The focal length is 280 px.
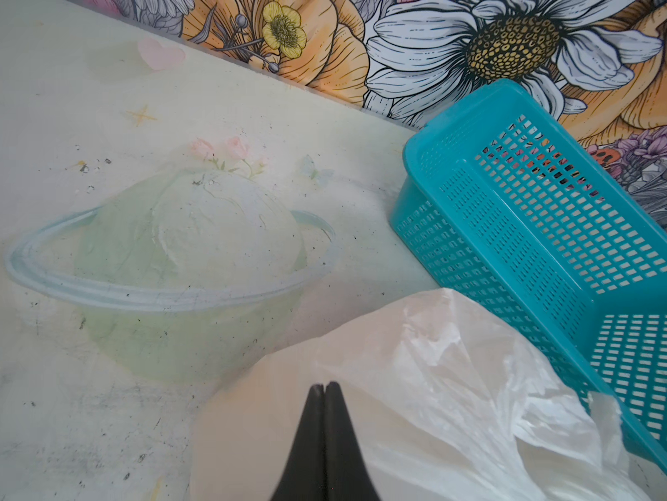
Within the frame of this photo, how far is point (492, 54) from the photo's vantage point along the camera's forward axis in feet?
1.18

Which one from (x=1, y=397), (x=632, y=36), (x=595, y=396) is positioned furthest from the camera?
(x=632, y=36)

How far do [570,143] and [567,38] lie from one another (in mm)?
115

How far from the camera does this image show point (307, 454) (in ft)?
0.21

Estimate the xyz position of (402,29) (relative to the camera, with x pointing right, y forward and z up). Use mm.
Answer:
(85, 343, 256)

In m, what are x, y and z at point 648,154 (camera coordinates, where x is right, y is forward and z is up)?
(0.519, 0.475, 0.148)

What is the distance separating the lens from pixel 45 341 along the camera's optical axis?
204mm

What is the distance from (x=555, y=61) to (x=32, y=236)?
590mm

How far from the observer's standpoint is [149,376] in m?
0.22

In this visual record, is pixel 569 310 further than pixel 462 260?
Yes

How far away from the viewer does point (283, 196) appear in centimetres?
31.6

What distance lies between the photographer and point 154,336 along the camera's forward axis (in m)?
0.23

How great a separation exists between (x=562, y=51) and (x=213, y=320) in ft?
1.63

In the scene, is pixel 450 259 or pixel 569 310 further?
pixel 569 310

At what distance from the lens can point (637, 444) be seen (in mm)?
229

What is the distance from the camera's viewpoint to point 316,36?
358 mm

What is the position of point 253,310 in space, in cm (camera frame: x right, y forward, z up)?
(-7.5, 26.1, -5.2)

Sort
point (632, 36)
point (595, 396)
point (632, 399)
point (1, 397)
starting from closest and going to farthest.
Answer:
point (1, 397) → point (595, 396) → point (632, 399) → point (632, 36)

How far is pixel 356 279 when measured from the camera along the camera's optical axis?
0.31m

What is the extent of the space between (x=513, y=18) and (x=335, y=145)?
0.24 m

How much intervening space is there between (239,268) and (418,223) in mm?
186

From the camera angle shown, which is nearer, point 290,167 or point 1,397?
point 1,397

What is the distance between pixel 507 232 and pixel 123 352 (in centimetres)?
47.2
